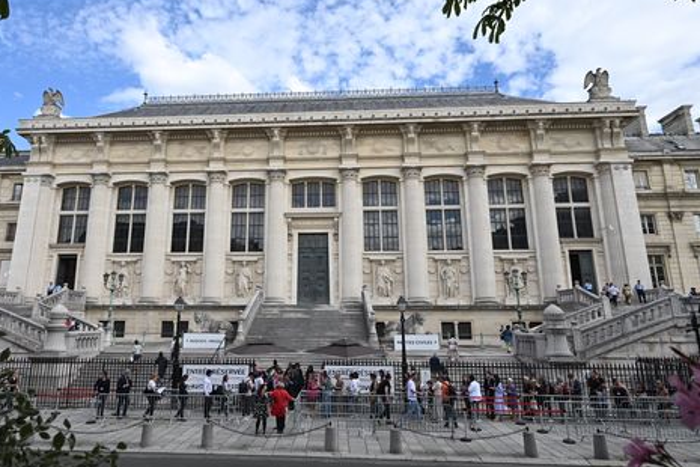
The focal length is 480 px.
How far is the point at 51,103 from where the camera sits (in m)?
35.7

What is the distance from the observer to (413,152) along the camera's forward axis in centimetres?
3414

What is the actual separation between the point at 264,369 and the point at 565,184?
2487 centimetres

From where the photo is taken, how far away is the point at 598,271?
32.6 meters

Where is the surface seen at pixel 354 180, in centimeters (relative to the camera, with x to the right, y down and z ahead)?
(27, -378, 3383)

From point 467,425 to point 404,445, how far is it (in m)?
2.87

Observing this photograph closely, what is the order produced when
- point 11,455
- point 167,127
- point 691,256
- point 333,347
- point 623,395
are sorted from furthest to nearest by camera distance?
point 691,256, point 167,127, point 333,347, point 623,395, point 11,455

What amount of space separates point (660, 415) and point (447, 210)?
20749mm

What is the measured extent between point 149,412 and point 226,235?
746 inches

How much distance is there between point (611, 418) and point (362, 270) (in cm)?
1903

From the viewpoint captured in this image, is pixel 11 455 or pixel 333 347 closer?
pixel 11 455

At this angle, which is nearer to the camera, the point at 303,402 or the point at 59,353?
the point at 303,402

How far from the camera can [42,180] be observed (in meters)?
33.2

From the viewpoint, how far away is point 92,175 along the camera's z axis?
33.4 meters

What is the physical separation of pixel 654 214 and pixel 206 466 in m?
41.5

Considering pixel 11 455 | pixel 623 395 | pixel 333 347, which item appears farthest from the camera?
pixel 333 347

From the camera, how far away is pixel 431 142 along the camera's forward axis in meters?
34.7

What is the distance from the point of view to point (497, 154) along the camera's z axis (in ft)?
112

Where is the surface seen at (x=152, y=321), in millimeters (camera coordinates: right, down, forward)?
(-12846, 5718, 30625)

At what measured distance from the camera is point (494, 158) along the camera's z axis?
112 feet

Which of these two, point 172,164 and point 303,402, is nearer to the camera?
point 303,402

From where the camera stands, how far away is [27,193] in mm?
32804

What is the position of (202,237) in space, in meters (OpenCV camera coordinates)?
(-10.43, 0.25, 33.30)
